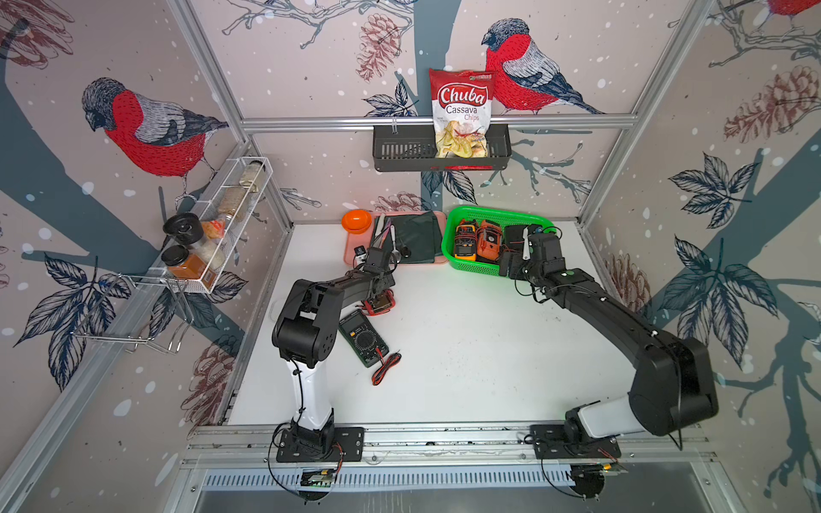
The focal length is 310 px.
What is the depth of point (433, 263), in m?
1.084
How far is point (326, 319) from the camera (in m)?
0.533
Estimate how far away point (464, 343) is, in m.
0.914
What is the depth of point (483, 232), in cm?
107.6
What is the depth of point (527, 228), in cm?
81.5
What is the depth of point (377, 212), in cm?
124.5
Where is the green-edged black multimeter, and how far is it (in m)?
(366, 343), 0.884 m
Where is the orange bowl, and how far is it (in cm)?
(354, 222), 117.2 cm
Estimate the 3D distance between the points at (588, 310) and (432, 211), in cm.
76.8
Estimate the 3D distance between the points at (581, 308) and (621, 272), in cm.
61.5
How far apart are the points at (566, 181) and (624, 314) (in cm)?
77.8
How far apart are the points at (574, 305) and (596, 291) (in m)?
0.047
